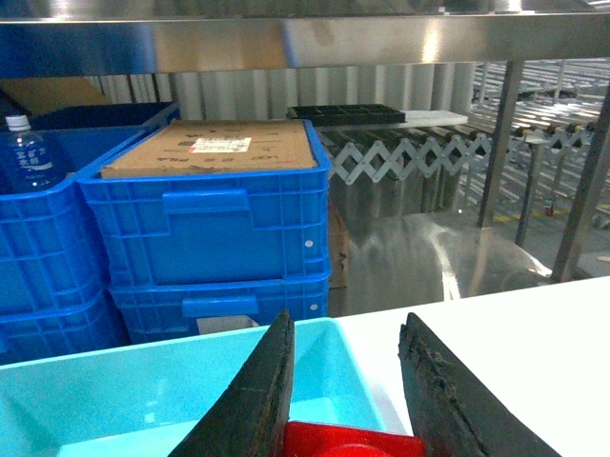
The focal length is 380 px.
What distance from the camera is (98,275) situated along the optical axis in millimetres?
517

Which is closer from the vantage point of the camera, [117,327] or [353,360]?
[353,360]

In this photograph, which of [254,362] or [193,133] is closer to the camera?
[254,362]

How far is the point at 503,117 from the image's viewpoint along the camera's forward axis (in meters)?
1.111

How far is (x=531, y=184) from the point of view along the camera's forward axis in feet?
4.577

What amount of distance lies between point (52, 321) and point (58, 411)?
16.9 cm

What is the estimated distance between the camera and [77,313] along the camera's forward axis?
1.605ft

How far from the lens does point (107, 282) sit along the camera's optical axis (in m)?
0.535

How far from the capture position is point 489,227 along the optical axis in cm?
127.4

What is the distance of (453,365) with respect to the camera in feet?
0.259

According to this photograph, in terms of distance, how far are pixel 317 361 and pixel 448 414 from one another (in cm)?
32.9

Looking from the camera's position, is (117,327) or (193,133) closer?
(117,327)

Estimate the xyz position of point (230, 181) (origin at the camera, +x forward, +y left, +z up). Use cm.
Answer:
(47.4, 9.9, 7.0)

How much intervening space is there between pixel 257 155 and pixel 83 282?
301 millimetres

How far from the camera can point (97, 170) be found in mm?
505

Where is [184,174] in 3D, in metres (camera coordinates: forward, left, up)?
(0.499, 0.164, 0.083)

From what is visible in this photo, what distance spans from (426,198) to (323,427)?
6.271ft

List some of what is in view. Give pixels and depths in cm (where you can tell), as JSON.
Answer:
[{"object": "blue box", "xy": [144, 382], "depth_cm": 36.3}, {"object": "red block", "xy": [353, 441], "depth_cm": 7.4}, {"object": "steel shelf", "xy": [305, 43]}, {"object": "metal roller conveyor", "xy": [543, 133], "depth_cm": 138.7}]
